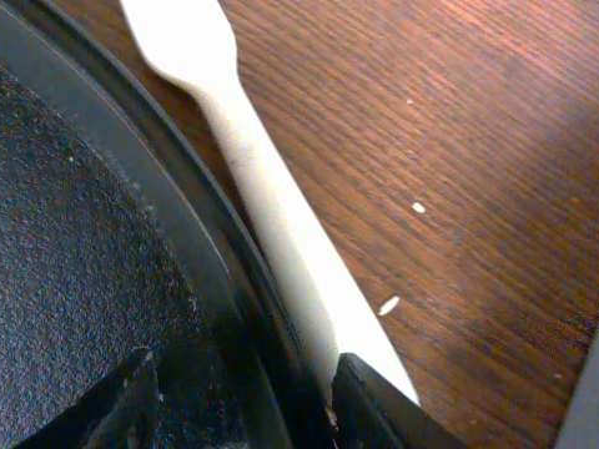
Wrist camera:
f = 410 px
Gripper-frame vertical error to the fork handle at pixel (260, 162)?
up by 1.6 in

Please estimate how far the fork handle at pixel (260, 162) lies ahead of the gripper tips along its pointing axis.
roughly 1.3 in

